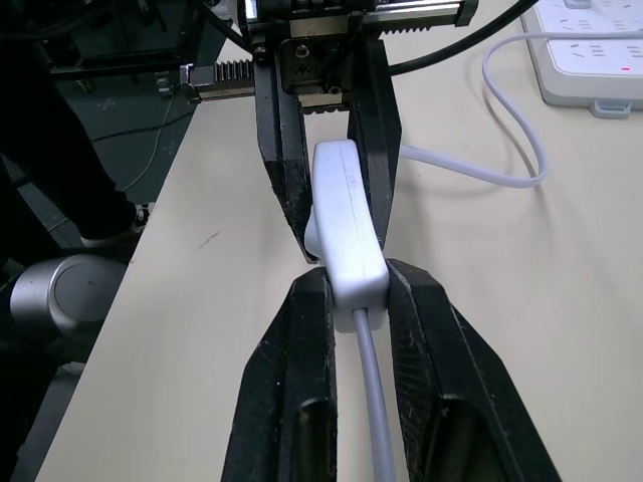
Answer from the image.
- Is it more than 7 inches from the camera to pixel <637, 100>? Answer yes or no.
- Yes
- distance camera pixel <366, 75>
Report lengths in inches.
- Approx. 5.1 inches
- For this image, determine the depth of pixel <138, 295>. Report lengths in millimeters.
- Approx. 211 millimeters
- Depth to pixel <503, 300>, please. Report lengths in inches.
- Approx. 7.8 inches
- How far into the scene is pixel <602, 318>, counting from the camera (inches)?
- Approx. 7.5 inches
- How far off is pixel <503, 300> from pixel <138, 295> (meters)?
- Approx. 0.190 meters
